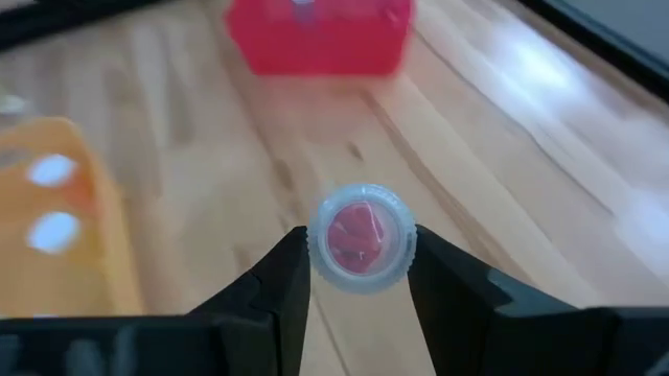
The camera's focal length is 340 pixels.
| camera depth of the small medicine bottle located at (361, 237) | 3.7 in |
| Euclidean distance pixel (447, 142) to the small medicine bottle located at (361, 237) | 9.4 in |
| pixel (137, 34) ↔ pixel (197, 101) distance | 6.9 in |
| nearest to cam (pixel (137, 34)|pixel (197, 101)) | Pixel (197, 101) |
